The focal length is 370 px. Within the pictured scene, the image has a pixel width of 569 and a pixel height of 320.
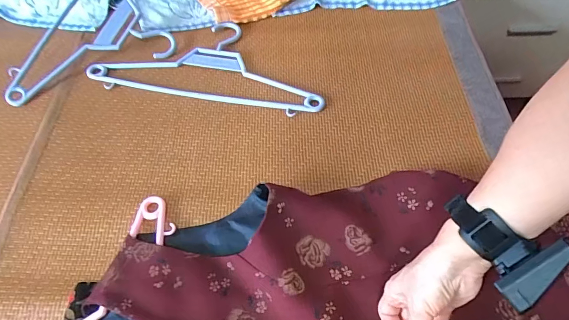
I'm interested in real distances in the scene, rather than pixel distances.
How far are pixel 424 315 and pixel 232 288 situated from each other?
21.9 centimetres

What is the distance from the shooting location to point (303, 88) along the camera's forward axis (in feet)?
2.079

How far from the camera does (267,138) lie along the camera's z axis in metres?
0.586

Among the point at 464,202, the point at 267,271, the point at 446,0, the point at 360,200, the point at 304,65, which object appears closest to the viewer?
the point at 464,202

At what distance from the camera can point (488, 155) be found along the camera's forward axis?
540 mm

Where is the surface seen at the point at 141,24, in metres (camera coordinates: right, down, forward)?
(-0.275, -0.261, 0.711)

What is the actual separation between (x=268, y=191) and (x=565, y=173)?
31.0 cm

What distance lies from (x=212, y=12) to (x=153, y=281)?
51.9 centimetres

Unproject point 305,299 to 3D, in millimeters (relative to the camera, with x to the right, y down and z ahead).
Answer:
(24, 157, 415)

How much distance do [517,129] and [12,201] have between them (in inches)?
24.20

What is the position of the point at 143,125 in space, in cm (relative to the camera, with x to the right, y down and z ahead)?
(-22.8, -5.5, 59.7)

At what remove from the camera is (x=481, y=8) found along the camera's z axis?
0.874 m

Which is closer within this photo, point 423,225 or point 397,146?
point 423,225

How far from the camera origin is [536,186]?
29.9 cm

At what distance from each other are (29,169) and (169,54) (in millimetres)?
292

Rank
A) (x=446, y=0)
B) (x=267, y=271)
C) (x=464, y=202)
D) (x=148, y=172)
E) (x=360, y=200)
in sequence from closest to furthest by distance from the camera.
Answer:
(x=464, y=202) → (x=267, y=271) → (x=360, y=200) → (x=148, y=172) → (x=446, y=0)

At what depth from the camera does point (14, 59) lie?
67.5 cm

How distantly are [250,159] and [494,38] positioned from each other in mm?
785

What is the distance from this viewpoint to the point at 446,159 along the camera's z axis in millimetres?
548

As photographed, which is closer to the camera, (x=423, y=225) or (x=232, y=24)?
(x=423, y=225)

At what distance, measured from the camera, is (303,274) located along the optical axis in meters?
0.434

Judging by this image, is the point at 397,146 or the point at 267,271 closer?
the point at 267,271

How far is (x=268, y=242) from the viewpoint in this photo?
0.443 m
